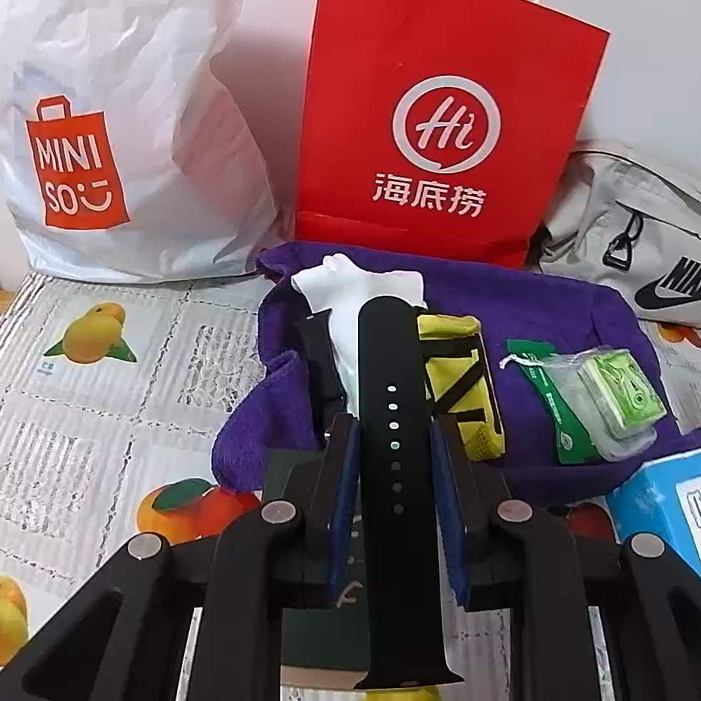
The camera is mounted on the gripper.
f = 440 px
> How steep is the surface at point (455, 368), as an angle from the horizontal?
19°
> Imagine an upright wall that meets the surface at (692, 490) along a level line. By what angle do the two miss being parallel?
88°
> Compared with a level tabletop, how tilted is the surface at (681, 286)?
79°
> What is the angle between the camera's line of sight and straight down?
41°
